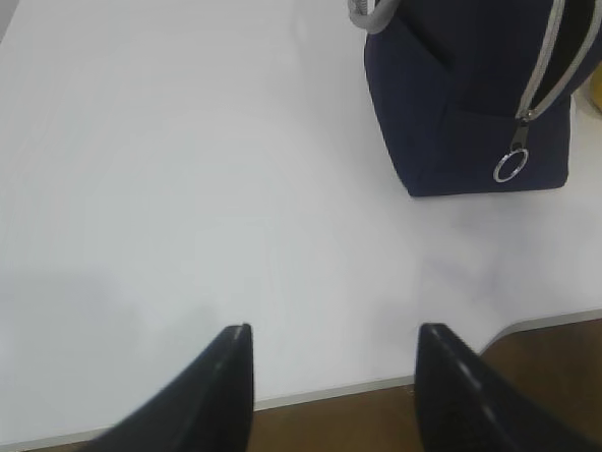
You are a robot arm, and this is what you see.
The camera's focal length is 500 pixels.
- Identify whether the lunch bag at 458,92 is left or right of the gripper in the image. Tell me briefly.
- Should be right.
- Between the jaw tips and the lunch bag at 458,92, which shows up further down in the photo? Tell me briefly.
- In the photo, the jaw tips appear further down.
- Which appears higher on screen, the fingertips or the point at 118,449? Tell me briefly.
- In the photo, the fingertips appear higher than the point at 118,449.
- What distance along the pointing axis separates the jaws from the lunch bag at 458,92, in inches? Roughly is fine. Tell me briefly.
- About 10 inches along the axis.
